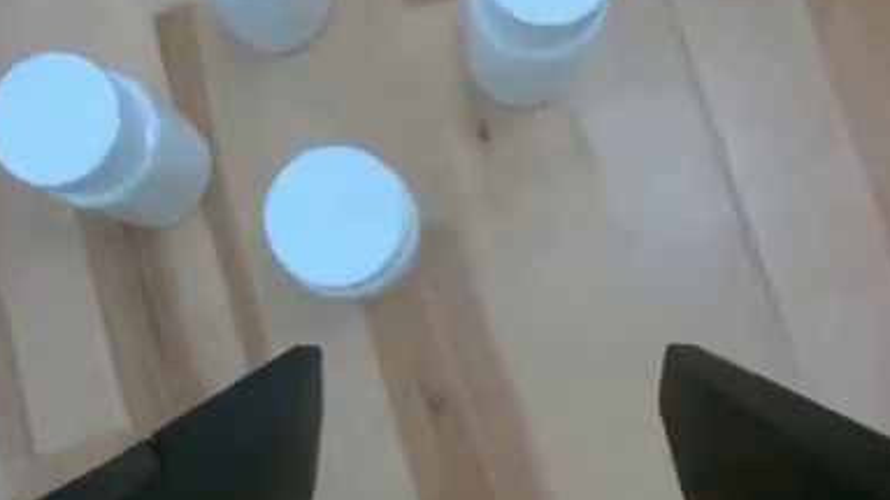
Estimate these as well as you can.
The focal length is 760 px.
[request] If this image were mirrored left-to-right, would the round cap at (340,205) then be to the left or right of the bottle at (98,145)?
A. right
B. left
[reply] B
[request] If a cover slid in from the right edge of the image, would the round cap at (340,205) be hidden before or after the bottle at (98,145)?
A. after
B. before
[reply] B
